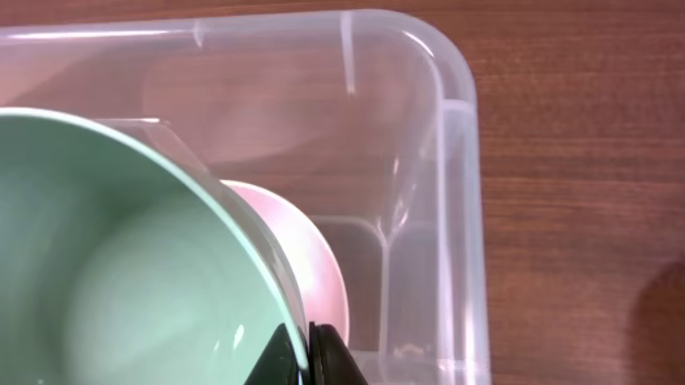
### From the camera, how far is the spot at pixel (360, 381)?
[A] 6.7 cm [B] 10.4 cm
[A] 6.7 cm

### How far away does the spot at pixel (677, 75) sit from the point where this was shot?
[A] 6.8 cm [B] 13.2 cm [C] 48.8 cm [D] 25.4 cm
[D] 25.4 cm

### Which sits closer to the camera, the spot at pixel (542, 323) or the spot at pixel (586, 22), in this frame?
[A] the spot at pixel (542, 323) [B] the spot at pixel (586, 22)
[A] the spot at pixel (542, 323)

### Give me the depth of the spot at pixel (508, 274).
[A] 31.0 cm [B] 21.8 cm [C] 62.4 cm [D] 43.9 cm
[B] 21.8 cm

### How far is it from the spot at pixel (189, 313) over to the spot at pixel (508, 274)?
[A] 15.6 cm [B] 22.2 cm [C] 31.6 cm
[A] 15.6 cm

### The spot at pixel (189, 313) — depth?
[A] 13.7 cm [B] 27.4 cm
[A] 13.7 cm

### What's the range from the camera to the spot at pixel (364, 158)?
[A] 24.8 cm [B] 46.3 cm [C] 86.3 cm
[A] 24.8 cm

